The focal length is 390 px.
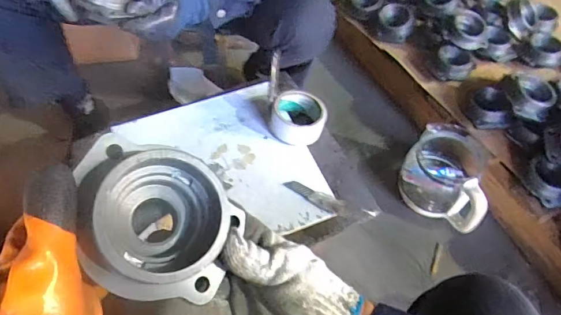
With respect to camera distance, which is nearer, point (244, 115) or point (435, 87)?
point (244, 115)

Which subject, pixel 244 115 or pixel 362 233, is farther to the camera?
pixel 362 233

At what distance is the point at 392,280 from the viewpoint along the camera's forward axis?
863mm

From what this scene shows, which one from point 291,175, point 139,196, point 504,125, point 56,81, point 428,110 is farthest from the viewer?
point 428,110

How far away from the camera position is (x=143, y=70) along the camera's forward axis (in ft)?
4.38

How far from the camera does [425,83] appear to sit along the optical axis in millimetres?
1081

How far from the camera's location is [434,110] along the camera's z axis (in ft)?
3.44

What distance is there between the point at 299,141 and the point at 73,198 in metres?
0.49

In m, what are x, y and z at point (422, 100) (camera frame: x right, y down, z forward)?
(0.385, -0.155, 1.065)

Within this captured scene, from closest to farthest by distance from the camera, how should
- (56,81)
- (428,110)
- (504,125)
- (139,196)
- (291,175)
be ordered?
1. (139,196)
2. (291,175)
3. (56,81)
4. (504,125)
5. (428,110)

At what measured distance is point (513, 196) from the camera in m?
0.93

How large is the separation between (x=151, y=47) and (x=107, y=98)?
22.7 cm

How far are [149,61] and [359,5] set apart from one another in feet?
2.31

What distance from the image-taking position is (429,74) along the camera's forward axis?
1113 millimetres

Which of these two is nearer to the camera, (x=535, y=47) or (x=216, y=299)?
(x=216, y=299)

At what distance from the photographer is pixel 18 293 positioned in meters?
0.20

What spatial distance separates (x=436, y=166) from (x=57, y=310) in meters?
0.94

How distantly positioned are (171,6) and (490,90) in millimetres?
782

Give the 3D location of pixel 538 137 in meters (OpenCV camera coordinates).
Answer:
(0.583, -0.046, 0.889)

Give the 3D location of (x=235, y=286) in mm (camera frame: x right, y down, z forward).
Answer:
(-34, 98, 299)

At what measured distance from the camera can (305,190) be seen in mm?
642

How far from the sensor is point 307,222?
0.61m

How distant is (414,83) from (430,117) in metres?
0.11
